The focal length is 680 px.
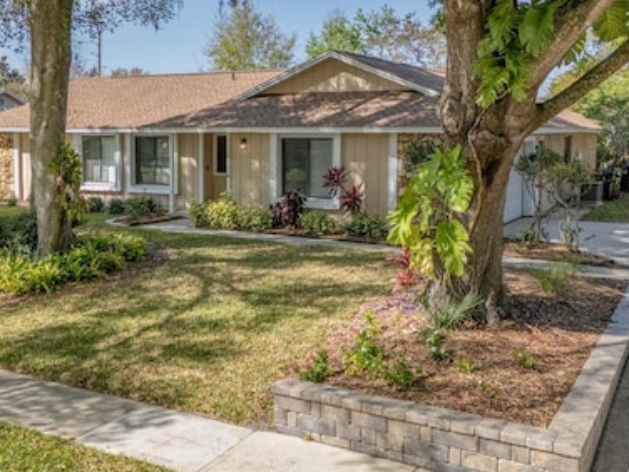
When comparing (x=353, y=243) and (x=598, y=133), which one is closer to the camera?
(x=353, y=243)

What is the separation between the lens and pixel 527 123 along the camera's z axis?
669 centimetres

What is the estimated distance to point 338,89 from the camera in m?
16.4

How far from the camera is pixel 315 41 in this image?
144 feet

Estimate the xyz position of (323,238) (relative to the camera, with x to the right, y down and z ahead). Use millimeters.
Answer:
(165, 40, 14083)

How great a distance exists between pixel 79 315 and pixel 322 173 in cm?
806

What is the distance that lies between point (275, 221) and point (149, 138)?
17.9 feet

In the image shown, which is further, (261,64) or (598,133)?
(261,64)

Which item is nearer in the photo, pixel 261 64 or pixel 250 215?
pixel 250 215

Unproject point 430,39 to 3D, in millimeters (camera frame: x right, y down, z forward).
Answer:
(6623, -11337, 39400)

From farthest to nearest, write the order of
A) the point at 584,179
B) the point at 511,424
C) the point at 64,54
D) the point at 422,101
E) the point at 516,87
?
the point at 422,101 > the point at 584,179 > the point at 64,54 > the point at 516,87 > the point at 511,424

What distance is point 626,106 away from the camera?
89.3 ft

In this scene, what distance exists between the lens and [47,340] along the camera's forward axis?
7204 millimetres

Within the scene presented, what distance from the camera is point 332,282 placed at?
9.87 m

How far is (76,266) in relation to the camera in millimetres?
9856

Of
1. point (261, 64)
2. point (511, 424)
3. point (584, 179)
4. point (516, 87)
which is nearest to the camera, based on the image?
point (511, 424)

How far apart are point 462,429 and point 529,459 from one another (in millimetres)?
425

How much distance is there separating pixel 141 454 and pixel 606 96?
95.8 feet

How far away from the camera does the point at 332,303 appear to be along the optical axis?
28.2ft

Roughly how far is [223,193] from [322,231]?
319cm

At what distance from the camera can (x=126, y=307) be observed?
27.9 feet

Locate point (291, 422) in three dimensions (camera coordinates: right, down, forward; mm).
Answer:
(-183, 1402, 5242)

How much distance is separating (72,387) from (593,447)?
422cm
